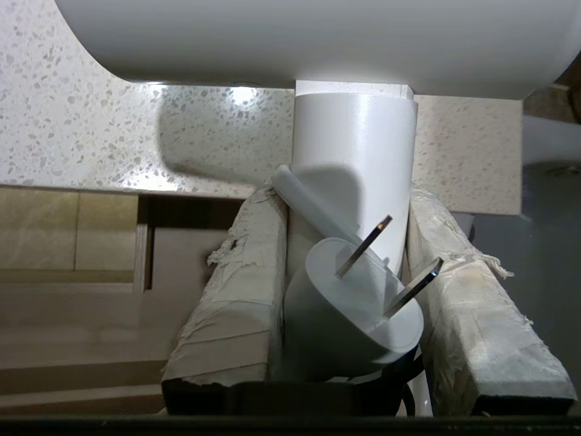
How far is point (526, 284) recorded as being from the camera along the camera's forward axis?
119.7 centimetres

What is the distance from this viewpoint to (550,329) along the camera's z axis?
1136mm

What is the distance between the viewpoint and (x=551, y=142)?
76.5 cm

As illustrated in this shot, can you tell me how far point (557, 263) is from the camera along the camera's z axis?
3.708 feet

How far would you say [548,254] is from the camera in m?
1.15

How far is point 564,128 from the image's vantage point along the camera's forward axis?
31.33 inches
